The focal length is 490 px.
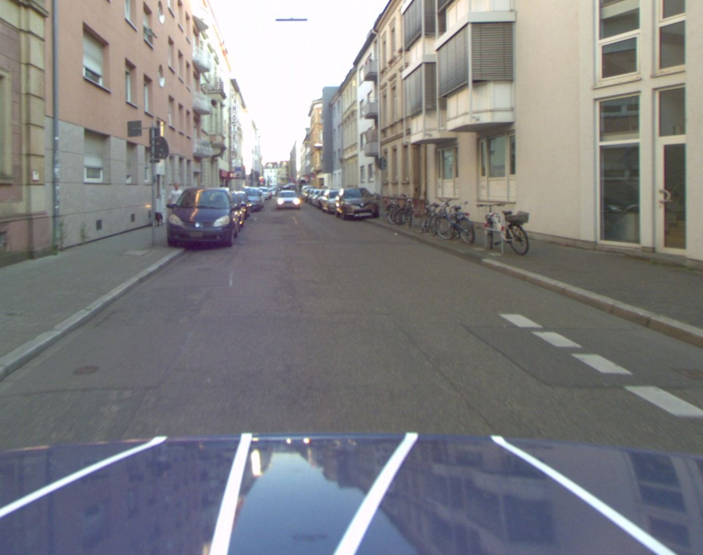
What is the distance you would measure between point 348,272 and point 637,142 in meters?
6.66

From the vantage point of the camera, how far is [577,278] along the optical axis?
9.67 m

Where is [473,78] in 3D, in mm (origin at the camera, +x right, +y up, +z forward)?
(3374, 5752, 14389)

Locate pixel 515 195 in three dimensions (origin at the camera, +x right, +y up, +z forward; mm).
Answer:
(4598, 2497, 15566)

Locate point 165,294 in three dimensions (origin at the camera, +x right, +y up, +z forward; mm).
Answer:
(-3049, -316, 7643)

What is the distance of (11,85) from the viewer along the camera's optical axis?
769cm

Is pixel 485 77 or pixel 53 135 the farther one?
pixel 485 77

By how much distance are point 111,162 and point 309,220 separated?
1253 centimetres

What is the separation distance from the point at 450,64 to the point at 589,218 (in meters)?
7.04

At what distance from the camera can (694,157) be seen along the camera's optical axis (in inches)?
363

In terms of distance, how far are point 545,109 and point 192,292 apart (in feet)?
33.9

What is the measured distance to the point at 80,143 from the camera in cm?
1067

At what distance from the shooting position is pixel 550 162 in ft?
43.8

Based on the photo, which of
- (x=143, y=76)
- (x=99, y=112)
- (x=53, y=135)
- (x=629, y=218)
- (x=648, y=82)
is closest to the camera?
(x=53, y=135)

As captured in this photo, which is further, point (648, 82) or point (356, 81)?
point (356, 81)

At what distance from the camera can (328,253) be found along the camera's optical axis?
1225 centimetres

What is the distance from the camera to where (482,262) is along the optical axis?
11.3 meters

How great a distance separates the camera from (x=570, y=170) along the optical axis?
12.6 m

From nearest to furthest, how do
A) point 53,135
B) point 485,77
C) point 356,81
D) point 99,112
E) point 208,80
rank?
point 53,135, point 99,112, point 485,77, point 208,80, point 356,81

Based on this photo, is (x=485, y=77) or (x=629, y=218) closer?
(x=629, y=218)

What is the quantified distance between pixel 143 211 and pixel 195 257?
6252 millimetres

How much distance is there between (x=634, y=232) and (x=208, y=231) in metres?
9.98

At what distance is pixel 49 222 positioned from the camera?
9.46m
